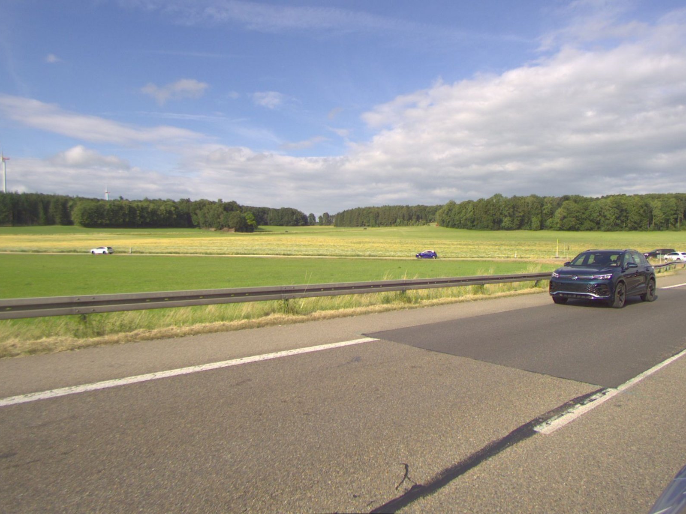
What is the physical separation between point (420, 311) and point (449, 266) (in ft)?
168

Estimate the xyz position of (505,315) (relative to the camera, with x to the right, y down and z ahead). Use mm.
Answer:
(3886, 1352, 10039)

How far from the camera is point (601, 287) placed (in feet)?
37.5

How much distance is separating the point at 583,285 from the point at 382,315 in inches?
235

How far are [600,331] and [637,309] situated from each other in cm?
435

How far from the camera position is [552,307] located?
11540 mm

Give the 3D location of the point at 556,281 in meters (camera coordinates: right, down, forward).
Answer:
(6.37, 0.70, 12.45)

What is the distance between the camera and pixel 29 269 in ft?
178

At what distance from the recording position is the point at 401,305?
11595mm

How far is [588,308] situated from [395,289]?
5.26 m

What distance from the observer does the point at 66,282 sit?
37.7m

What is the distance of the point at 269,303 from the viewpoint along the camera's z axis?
9827mm

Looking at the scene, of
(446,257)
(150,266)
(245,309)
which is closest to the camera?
(245,309)

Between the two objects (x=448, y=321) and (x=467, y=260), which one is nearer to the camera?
(x=448, y=321)

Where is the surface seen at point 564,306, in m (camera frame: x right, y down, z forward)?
(6.16, 1.33, 11.64)

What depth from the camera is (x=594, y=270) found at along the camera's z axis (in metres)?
11.6

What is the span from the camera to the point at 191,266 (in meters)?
59.6

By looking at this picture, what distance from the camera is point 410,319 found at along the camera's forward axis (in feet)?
31.2

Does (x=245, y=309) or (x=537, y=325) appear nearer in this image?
(x=537, y=325)

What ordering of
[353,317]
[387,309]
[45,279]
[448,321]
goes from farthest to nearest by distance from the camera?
1. [45,279]
2. [387,309]
3. [353,317]
4. [448,321]

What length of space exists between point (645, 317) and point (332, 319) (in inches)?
280

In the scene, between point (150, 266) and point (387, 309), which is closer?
point (387, 309)

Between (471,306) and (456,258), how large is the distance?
211ft
